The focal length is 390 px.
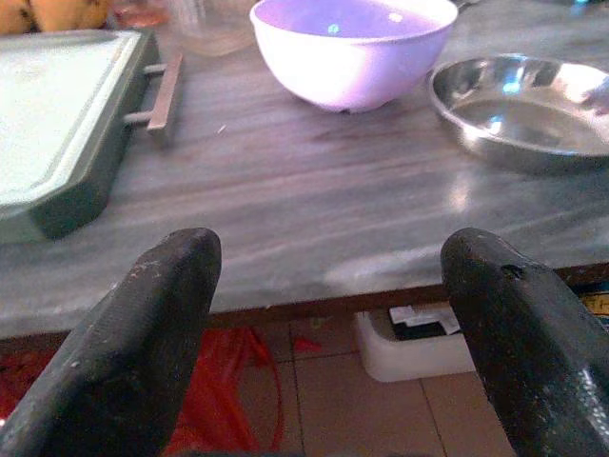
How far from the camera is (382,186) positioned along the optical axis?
21.3cm

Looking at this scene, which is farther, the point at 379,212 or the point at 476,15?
the point at 476,15

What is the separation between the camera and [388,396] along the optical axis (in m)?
0.82

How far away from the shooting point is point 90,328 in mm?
60

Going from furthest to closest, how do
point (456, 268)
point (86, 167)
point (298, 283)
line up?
point (86, 167)
point (298, 283)
point (456, 268)

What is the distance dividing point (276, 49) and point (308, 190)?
0.09m

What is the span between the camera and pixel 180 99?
29.9 centimetres

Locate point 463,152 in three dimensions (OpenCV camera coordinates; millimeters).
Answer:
(96, -46, 233)

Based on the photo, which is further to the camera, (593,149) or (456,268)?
(593,149)

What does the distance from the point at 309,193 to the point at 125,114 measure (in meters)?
0.14

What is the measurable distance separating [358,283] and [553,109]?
19.6cm

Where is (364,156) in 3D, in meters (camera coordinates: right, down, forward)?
(0.035, -0.043, 0.234)

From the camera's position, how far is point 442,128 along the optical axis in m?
0.25

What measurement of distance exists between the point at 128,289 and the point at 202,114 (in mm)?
236

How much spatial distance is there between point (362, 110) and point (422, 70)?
4.7 centimetres

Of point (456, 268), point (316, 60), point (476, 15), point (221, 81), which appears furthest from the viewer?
point (476, 15)

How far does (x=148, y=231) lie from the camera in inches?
7.55

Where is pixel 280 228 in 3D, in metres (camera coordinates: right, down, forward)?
(-0.013, 0.001, 0.191)

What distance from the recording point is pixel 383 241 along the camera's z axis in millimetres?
183

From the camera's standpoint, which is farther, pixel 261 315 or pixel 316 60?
pixel 316 60

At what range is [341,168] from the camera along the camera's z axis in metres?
0.23

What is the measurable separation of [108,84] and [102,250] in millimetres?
155

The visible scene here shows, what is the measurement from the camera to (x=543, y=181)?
212 mm
